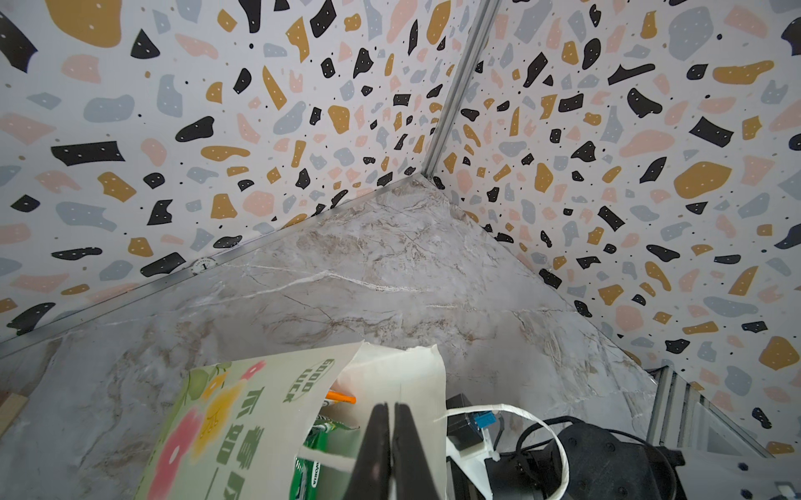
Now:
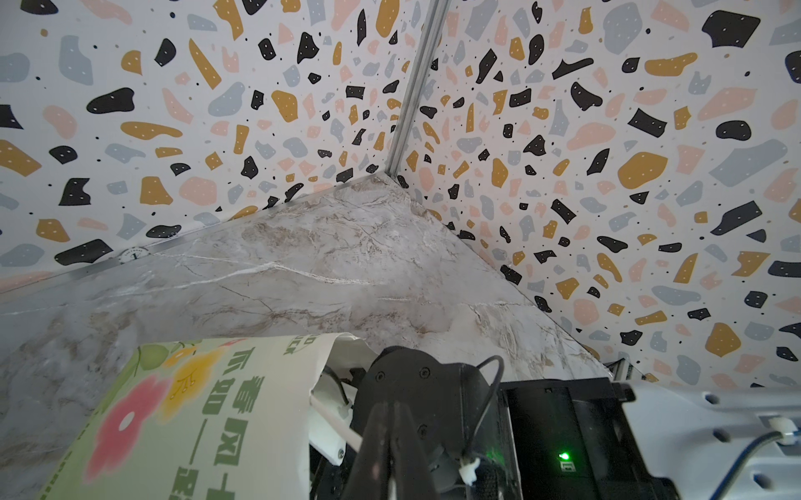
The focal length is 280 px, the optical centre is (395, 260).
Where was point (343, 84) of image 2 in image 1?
[392, 93]
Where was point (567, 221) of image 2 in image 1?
[615, 229]
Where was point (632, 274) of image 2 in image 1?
[683, 284]
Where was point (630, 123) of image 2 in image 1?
[691, 131]
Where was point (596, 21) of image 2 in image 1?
[661, 25]
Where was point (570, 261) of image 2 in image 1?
[616, 267]
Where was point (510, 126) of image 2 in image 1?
[557, 131]
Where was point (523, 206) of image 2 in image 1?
[568, 212]
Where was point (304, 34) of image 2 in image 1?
[362, 50]
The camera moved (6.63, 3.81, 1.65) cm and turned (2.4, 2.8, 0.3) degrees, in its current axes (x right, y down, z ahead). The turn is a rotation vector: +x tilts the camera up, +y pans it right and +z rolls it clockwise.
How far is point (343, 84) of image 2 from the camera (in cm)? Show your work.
Match in image 1: (392, 93)
Lens distortion: small, but non-square pixels can throw off triangulation
Depth ≈ 55.2 cm
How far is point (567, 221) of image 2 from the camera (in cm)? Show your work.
Match in image 1: (615, 229)
Lens distortion: small
With the camera's turn undone = (615, 229) rotated by (-2.4, -2.8, -0.3) degrees = (593, 241)
Parallax in x = 593 - 567 = 26 px
Pixels from centre = 593 - 395 = 198 px
Depth = (focal length · move right - pixels from centre · move ahead) / parallax = (280 · 6.63 - 198 · 1.65) / 26 = (1856.4 - 326.7) / 26 = 1529.7 / 26 = 58.8 cm
